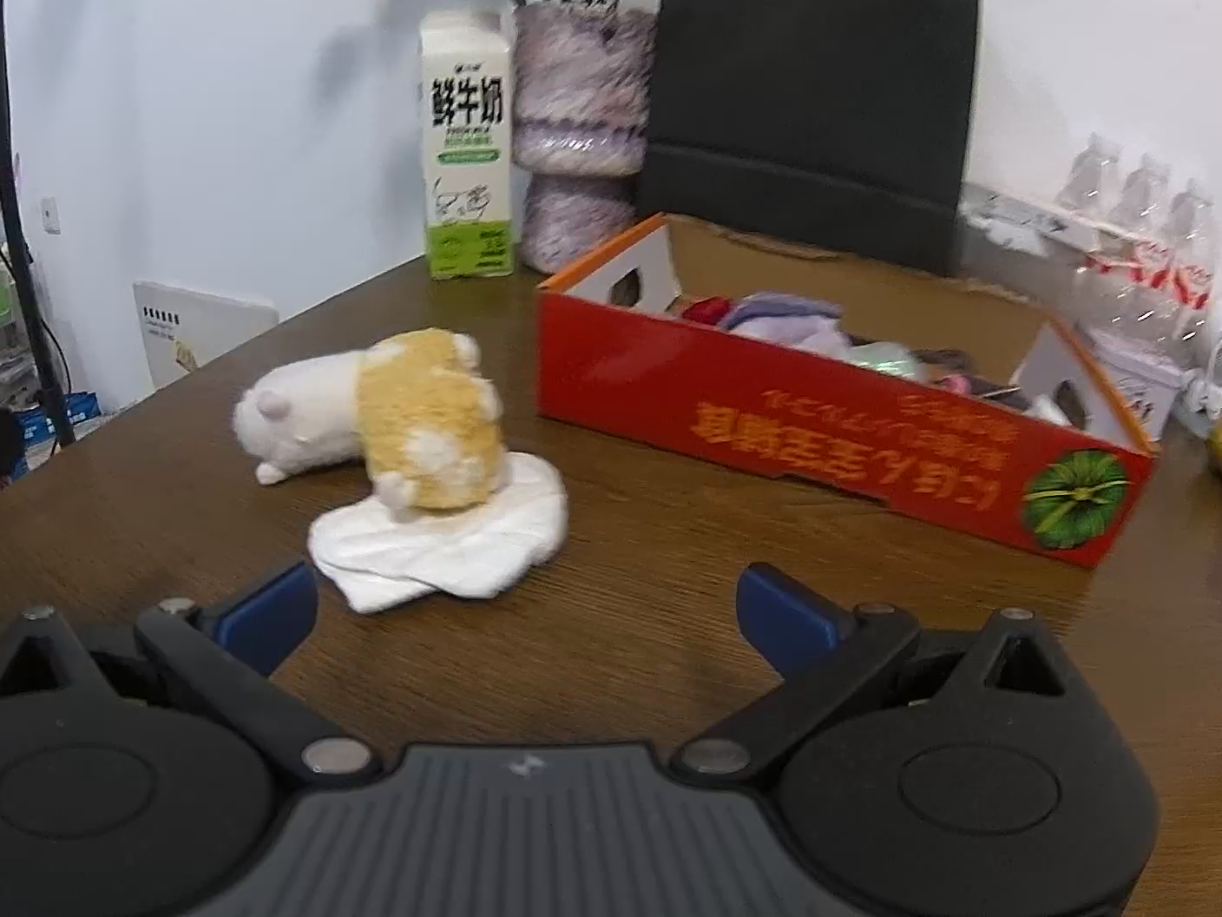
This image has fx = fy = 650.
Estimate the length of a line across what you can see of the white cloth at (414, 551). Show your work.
Real size ≈ 9.7 cm
Opposite edges: (330, 578), (565, 505)
Apparent size = √((565 − 330)² + (578 − 505)²) = 246 px
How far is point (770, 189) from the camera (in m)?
0.45
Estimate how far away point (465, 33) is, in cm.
46.9
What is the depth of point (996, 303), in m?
0.39
